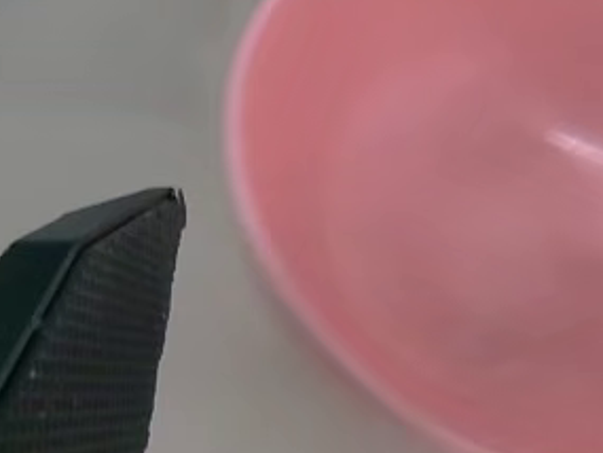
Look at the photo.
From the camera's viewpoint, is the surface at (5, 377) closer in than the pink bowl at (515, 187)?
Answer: Yep.
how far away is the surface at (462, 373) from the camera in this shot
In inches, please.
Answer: 7.7 in.
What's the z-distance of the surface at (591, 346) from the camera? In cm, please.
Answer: 20.4 cm.
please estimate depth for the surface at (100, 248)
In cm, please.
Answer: 8.0 cm.
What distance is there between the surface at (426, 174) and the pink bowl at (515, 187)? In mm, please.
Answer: 25 mm.
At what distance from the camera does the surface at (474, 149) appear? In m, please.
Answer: 0.219 m.
